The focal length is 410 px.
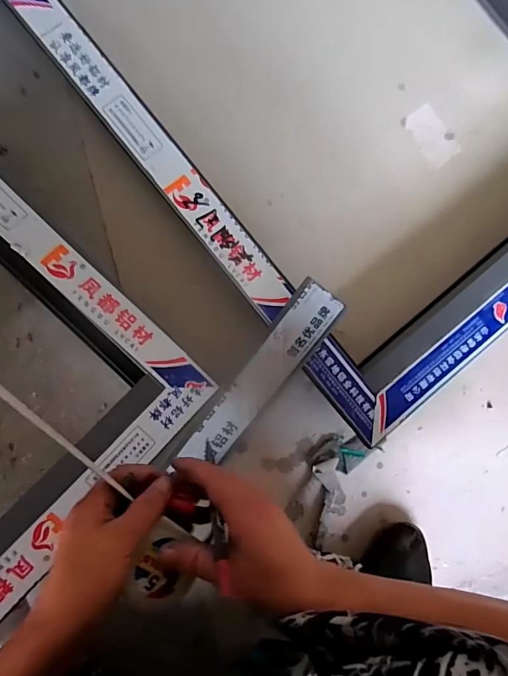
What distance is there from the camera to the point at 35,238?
399 millimetres

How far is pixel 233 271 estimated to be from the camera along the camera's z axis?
1.412 ft

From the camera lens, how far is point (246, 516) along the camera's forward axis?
1.006 feet

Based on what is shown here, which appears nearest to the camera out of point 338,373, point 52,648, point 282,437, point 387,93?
point 52,648

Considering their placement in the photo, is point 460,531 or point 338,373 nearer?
point 338,373

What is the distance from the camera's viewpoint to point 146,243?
1.657ft

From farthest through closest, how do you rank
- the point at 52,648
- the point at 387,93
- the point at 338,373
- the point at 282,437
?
the point at 387,93
the point at 282,437
the point at 338,373
the point at 52,648

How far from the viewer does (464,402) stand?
1.721 feet

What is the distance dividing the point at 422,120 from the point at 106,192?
41.8 centimetres

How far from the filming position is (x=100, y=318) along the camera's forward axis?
0.41 meters

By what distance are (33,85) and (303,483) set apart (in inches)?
22.82

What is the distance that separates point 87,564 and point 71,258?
280mm

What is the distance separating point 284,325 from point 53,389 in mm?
279

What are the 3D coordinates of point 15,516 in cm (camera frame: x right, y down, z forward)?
(-21.9, 16.5, 36.5)

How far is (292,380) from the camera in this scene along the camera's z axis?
49.8 cm

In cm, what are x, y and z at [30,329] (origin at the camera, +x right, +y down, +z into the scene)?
(-26.1, -0.8, 47.3)

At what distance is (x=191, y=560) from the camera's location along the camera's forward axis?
29.1cm

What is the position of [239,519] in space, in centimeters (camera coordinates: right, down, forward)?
(-1.1, 14.0, 30.5)

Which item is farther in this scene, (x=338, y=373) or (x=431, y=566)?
(x=431, y=566)

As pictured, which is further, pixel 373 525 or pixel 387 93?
pixel 387 93

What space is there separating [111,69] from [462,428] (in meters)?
0.58

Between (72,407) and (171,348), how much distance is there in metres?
0.15

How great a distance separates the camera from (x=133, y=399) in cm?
40.4
